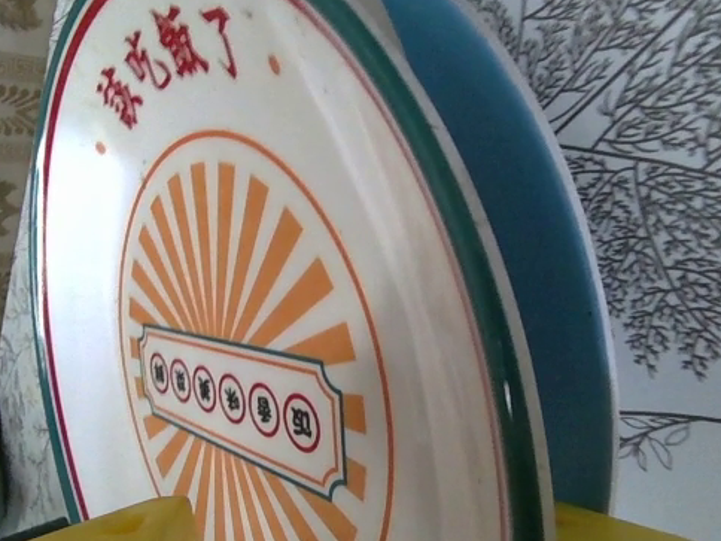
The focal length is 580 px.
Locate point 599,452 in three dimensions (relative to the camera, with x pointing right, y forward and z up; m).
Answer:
(0.038, 0.094, -0.029)

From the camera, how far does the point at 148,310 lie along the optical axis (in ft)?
0.602

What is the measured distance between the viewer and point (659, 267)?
9.0 cm

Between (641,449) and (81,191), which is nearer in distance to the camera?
(641,449)

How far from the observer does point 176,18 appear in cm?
13.3

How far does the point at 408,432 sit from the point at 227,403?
0.070 m

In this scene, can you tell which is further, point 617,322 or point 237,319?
point 237,319

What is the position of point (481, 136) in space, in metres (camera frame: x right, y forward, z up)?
(0.019, 0.092, 0.021)

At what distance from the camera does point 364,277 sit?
109 millimetres

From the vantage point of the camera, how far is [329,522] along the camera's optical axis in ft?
0.437

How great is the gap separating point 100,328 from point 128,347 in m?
0.016

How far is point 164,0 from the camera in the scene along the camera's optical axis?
0.133 m

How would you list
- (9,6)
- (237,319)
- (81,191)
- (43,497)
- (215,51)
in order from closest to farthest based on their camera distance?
1. (215,51)
2. (237,319)
3. (81,191)
4. (9,6)
5. (43,497)

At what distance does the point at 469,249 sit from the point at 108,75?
13.1 cm

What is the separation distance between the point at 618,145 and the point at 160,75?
11.0cm

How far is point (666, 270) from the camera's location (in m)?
0.090

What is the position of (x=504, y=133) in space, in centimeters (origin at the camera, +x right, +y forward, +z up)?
(2.2, 9.3, 2.1)

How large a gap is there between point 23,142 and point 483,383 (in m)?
0.331

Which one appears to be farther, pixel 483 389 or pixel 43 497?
pixel 43 497

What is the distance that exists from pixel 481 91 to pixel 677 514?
7.4 cm

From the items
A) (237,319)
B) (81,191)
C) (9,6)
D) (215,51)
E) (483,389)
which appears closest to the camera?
(483,389)

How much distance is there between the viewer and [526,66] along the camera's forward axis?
0.336ft

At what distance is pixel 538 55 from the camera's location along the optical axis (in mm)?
101
